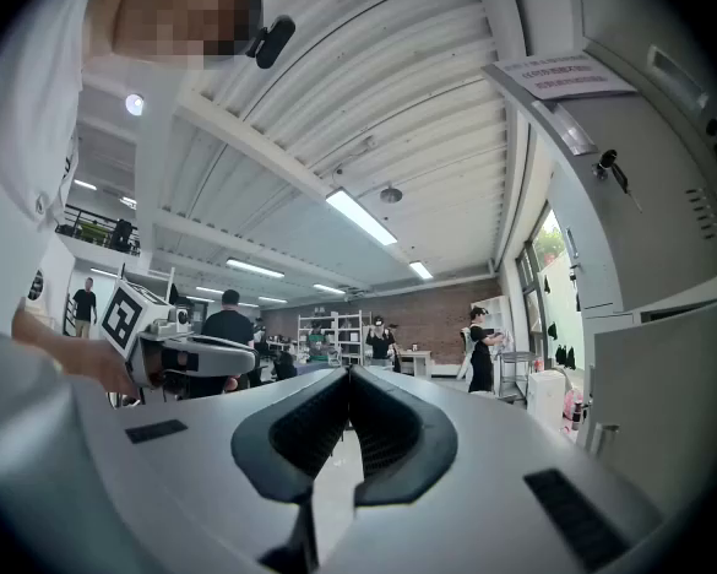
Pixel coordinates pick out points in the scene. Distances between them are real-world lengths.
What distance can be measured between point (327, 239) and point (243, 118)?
215.3cm

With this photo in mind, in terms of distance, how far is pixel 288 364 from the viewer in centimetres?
210.1

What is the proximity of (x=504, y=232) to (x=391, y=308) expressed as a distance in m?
3.50

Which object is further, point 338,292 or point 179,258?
point 338,292

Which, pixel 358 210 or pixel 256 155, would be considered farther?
pixel 358 210

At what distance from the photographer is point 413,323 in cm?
495.7

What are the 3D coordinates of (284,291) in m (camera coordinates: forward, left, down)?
(5.141, 2.129, 0.138)

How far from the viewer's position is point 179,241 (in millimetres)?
2592

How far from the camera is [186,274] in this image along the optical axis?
12.712 ft

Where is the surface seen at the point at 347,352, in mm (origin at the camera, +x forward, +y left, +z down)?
(5324, 314, 1935)

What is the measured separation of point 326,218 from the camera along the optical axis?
2442 millimetres

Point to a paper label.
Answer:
[560,79]

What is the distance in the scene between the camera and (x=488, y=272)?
4.05m

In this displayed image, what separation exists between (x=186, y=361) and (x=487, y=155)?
2.30m

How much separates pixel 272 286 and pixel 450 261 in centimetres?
464.1

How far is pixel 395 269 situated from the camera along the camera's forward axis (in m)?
4.40

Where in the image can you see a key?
[607, 162]

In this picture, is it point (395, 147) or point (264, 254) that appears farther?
point (264, 254)

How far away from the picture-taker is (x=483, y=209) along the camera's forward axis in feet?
7.13
